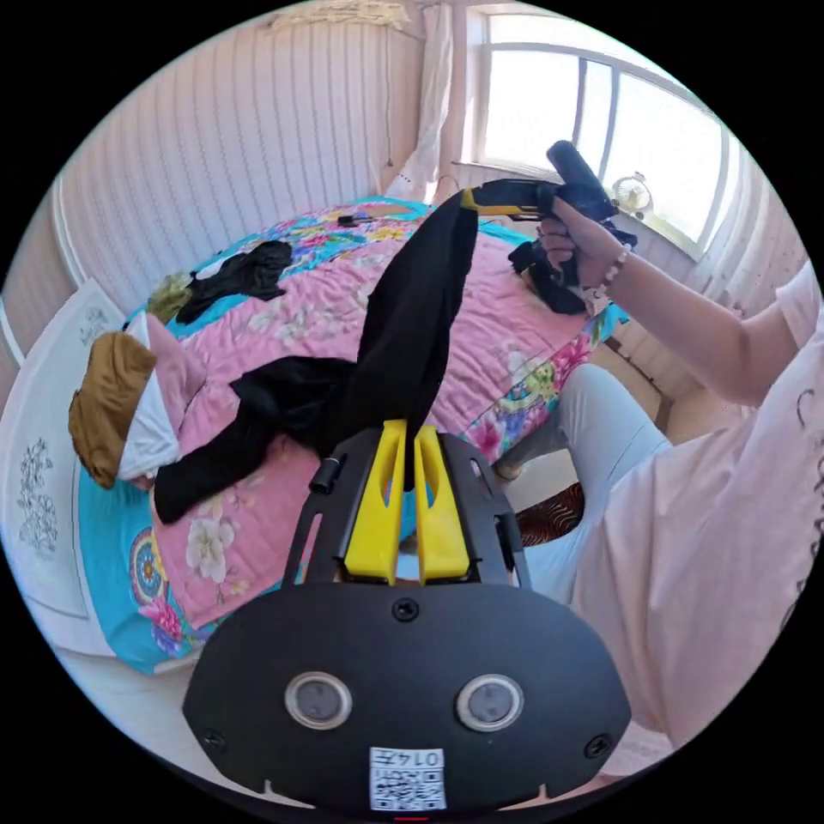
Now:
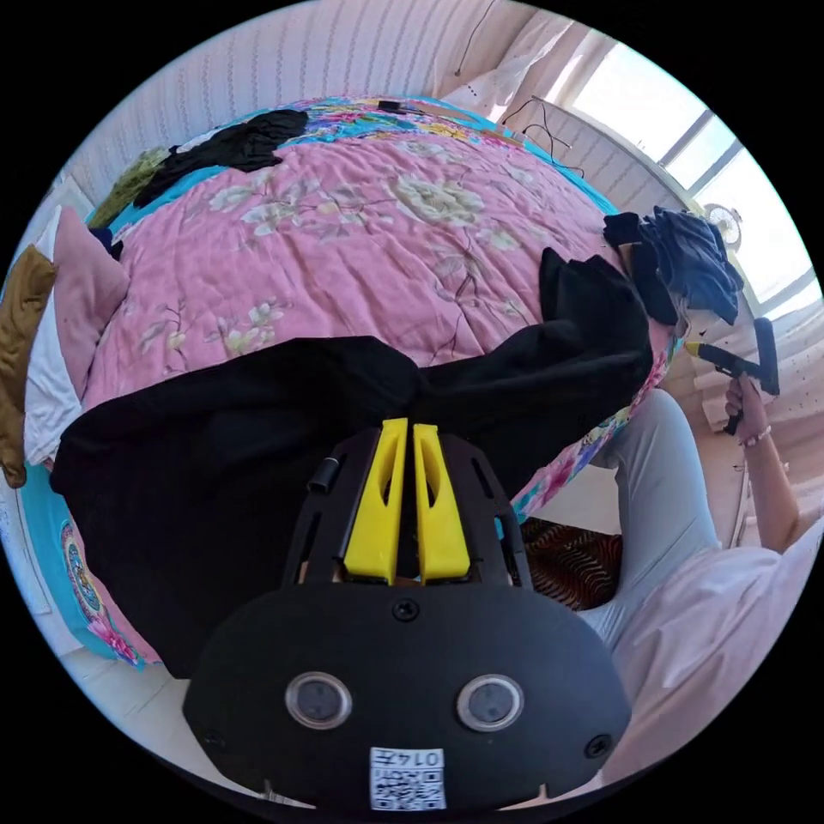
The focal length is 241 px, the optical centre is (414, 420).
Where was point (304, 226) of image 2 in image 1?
[311, 335]
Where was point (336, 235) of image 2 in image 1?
[329, 338]
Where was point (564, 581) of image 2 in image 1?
[538, 530]
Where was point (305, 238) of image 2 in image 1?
[313, 342]
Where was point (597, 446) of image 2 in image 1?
[526, 418]
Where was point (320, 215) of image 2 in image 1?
[318, 328]
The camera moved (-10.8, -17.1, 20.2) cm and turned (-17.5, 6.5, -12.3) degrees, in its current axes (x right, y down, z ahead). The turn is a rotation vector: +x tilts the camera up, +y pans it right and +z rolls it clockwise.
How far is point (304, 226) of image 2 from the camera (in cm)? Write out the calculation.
In image 1: (311, 335)
Lens distortion: too large to triangulate
Estimated depth ≈ 26.7 cm
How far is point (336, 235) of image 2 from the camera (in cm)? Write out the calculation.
In image 1: (329, 338)
Lens distortion: too large to triangulate
Estimated depth ≈ 27.3 cm
